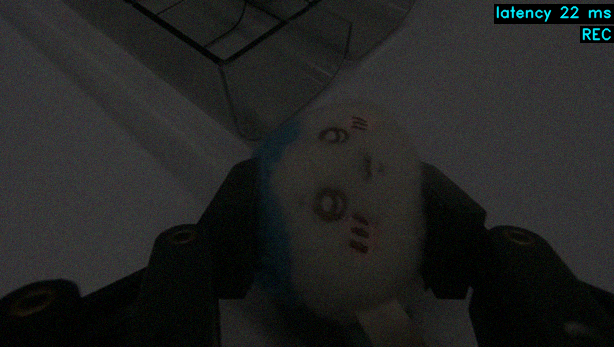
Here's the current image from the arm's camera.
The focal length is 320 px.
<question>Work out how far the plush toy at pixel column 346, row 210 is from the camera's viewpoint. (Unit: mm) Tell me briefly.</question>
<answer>Around 73 millimetres.</answer>
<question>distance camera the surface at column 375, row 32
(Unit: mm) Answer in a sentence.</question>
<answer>The surface at column 375, row 32 sits about 158 millimetres away.</answer>
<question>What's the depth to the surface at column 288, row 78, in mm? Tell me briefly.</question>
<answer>138 millimetres, roughly.</answer>
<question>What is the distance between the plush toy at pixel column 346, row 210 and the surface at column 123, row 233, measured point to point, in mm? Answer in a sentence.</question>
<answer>They're about 79 millimetres apart.</answer>
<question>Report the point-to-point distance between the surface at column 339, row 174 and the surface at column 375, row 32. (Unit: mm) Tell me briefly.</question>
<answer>Around 112 millimetres, point to point.</answer>
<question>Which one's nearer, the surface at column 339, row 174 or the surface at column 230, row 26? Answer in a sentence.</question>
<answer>It looks like the surface at column 339, row 174 is nearer.</answer>
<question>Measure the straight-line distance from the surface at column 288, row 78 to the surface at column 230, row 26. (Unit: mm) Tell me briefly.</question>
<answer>Just about 50 millimetres.</answer>
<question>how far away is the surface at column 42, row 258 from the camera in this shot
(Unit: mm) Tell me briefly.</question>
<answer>Approximately 101 millimetres.</answer>
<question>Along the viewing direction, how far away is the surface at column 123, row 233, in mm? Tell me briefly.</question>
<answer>Around 105 millimetres.</answer>
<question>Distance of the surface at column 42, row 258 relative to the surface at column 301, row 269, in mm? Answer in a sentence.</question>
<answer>They're about 89 millimetres apart.</answer>
